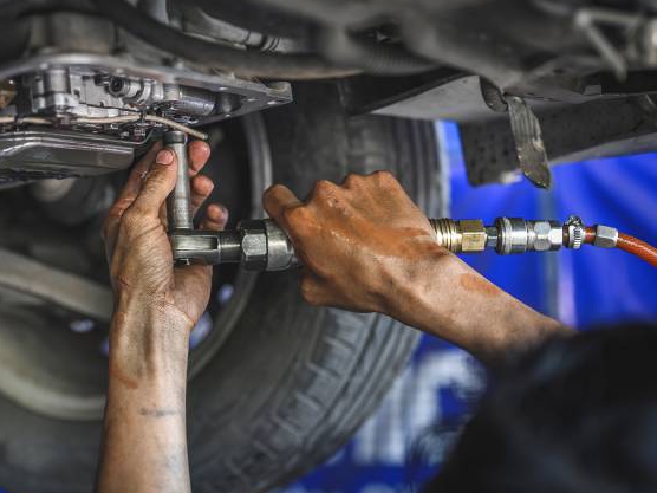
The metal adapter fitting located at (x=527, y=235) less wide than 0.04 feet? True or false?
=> False
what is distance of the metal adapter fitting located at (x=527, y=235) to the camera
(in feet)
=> 3.8
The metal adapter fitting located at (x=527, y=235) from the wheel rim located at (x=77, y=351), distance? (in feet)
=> 2.1
